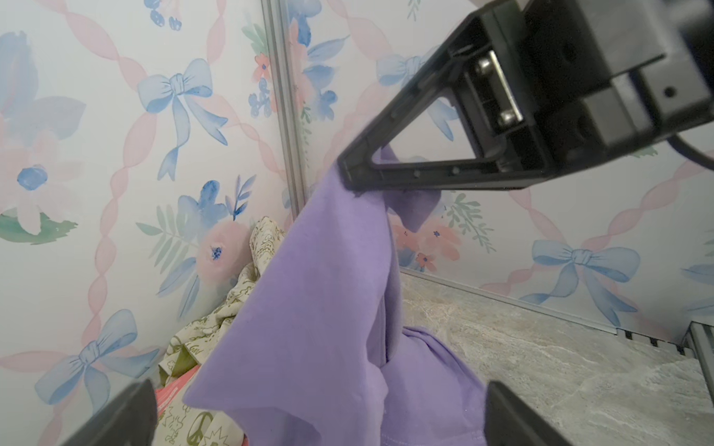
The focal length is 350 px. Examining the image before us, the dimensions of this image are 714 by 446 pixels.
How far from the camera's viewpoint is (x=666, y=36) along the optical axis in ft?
0.36

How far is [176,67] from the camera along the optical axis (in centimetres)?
52.9

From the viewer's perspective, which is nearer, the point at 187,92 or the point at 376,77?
the point at 187,92

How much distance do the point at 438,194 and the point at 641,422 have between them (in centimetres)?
50.4

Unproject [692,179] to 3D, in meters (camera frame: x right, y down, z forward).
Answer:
(0.450, -0.058, 0.530)

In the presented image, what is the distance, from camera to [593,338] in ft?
1.95

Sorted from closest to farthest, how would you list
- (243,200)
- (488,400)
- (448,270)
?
(488,400), (243,200), (448,270)

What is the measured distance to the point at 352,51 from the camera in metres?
0.65

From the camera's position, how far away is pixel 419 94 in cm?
14.7

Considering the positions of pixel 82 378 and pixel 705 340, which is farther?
pixel 705 340

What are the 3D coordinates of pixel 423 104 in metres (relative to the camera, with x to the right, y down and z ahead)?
(0.028, -0.048, 0.153)

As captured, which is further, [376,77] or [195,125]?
[376,77]

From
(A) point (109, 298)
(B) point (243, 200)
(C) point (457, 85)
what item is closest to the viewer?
(C) point (457, 85)

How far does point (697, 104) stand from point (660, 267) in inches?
24.06

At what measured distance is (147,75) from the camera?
48.9cm

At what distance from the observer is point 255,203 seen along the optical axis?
756 mm

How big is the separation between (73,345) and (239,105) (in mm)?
460

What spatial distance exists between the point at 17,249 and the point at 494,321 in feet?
2.28

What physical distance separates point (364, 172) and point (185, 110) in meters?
0.52

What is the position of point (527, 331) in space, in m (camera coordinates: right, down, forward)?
(0.266, 0.160, 0.607)

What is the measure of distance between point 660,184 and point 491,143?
0.55 metres

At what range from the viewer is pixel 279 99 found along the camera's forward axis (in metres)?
0.74

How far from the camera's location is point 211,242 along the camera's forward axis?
661 mm
